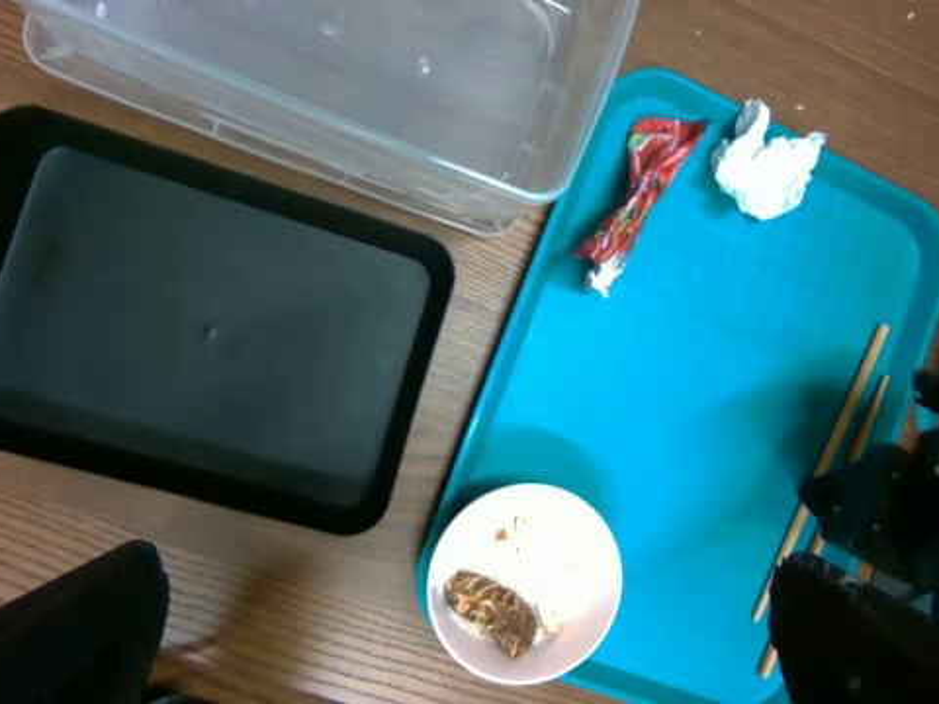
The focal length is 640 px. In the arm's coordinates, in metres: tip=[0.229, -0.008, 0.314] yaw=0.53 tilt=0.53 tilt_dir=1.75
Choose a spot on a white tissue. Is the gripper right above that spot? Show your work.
White tissue: pixel (763, 173)
Where the gripper would land: (370, 422)
Gap right in the image ≈ 0.259 m
Gap up in the image ≈ 0.171 m
Image right, in the arm's axes = (cos(yaw), sin(yaw)) = (cos(0.53), sin(0.53)) = (0.863, 0.506)
Image up, in the arm's axes = (-sin(yaw), cos(yaw)) = (-0.506, 0.863)
Move = gap right · image right + gap up · image up = 0.259 · (0.863, 0.506) + 0.171 · (-0.506, 0.863) = (0.137, 0.279) m
Target = tip + move = (0.229, -0.008) + (0.137, 0.279) = (0.366, 0.271) m
Length of the move = √(0.137² + 0.279²) = 0.311 m
Lined up (within 0.02 m)? 0.311 ≥ 0.02, so no
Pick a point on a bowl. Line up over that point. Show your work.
Bowl: pixel (529, 536)
Where the gripper would land: (370, 422)
Gap right in the image ≈ 0.102 m
Gap up in the image ≈ -0.073 m
Image right, in the arm's axes = (cos(yaw), sin(yaw)) = (cos(0.53), sin(0.53)) = (0.863, 0.506)
Image up, in the arm's axes = (-sin(yaw), cos(yaw)) = (-0.506, 0.863)
Move = gap right · image right + gap up · image up = 0.102 · (0.863, 0.506) + (-0.073) · (-0.506, 0.863) = (0.125, -0.011) m
Target = tip + move = (0.229, -0.008) + (0.125, -0.011) = (0.354, -0.019) m
Length of the move = √(0.125² + (-0.011)²) = 0.125 m
Lined up before the move (within 0.02 m)? 0.125 ≥ 0.02, so no
